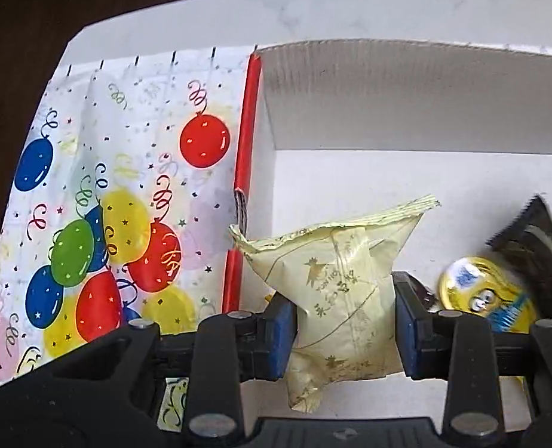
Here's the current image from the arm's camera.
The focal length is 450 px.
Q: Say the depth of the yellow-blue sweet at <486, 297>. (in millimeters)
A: Roughly 264 millimeters.
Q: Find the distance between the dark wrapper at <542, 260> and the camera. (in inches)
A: The camera is 9.8 inches from the dark wrapper at <542, 260>.
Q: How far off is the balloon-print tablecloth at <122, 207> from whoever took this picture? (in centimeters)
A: 32.2 centimeters or so.
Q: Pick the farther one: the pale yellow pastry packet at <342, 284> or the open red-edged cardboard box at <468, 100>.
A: The open red-edged cardboard box is the farther one.
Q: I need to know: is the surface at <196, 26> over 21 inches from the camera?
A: no
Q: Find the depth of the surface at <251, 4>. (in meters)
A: Around 0.397 meters.
